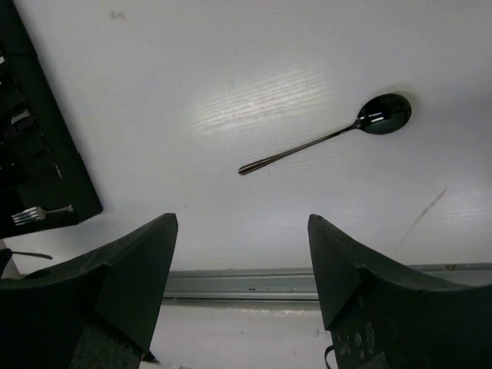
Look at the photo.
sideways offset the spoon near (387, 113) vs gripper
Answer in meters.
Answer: right 0.135 meters
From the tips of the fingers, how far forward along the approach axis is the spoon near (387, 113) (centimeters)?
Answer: approx. 15.9 centimeters
